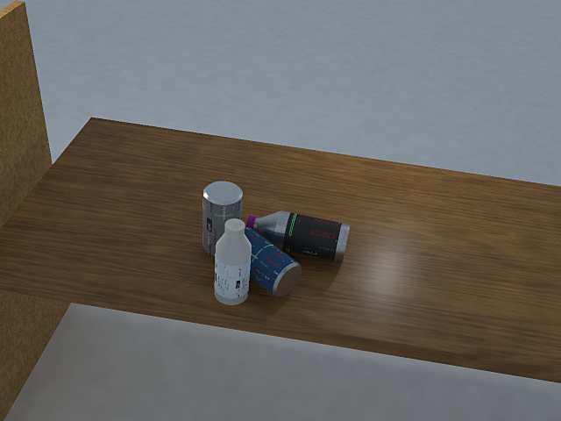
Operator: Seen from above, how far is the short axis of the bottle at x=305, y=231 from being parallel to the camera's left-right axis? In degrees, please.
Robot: 82
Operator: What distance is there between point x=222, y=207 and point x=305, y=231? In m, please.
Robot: 0.154
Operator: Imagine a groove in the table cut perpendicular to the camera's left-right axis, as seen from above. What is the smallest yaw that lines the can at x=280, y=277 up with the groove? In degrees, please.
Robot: 49
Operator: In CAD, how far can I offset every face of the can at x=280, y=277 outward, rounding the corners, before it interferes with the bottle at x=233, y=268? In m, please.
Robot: 0.006
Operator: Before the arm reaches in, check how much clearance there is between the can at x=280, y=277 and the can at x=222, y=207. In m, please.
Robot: 0.009
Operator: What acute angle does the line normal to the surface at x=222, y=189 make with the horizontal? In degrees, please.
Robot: 90
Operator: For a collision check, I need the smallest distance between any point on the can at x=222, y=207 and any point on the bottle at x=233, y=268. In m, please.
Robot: 0.056
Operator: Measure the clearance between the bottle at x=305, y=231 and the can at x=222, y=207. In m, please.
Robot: 0.011
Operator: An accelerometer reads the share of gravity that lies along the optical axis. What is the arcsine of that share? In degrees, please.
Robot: 37
